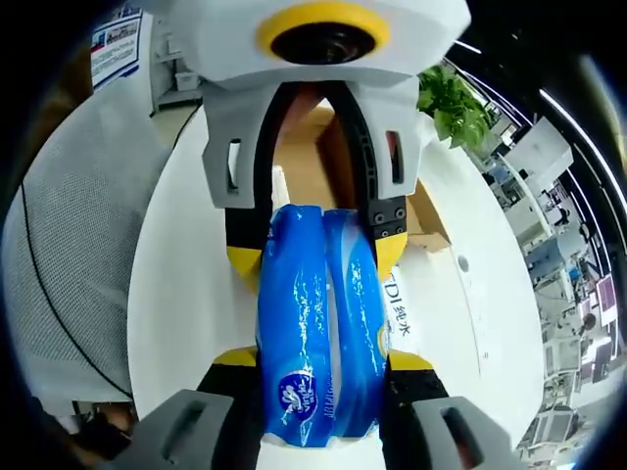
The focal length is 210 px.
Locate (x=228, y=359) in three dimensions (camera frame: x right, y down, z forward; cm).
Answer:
(-4.3, 4.9, 7.8)

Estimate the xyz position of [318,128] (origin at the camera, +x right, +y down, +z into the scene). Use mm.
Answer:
(-8, -252, 364)

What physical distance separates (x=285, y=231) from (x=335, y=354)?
0.07 metres

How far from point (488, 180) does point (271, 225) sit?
4.00m

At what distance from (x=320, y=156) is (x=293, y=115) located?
0.31 meters

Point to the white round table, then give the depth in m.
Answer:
(176,284), 0.203 m

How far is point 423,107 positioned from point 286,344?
0.58m

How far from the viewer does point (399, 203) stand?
9.8 cm

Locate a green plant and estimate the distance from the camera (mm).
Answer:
(451, 103), 380 mm

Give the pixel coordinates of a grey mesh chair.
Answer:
[70, 244]

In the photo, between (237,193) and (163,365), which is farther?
(163,365)

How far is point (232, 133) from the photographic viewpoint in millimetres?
73

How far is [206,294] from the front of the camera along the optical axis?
0.21 meters

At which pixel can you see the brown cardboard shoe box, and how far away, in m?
(305, 163), 0.354 m

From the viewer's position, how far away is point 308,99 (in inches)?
3.33

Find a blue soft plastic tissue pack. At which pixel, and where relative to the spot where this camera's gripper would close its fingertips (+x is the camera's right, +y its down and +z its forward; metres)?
(317,323), offset (-0.013, -0.026, -0.045)

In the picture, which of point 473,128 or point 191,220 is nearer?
point 191,220

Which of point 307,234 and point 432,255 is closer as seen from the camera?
point 307,234

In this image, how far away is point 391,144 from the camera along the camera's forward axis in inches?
3.31

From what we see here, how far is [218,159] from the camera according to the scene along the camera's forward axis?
7.9cm

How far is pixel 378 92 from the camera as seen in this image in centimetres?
6.4

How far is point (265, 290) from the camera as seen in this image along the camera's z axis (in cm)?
9.1
